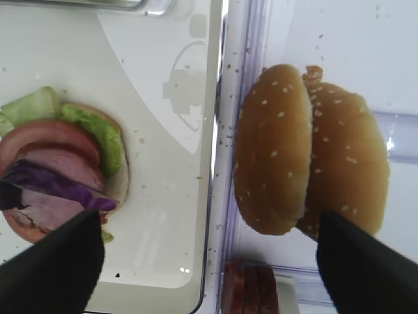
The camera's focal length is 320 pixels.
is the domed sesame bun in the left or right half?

right

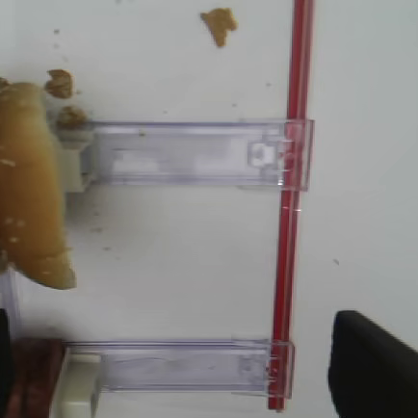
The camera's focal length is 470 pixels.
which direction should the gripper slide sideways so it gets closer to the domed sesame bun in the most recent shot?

left

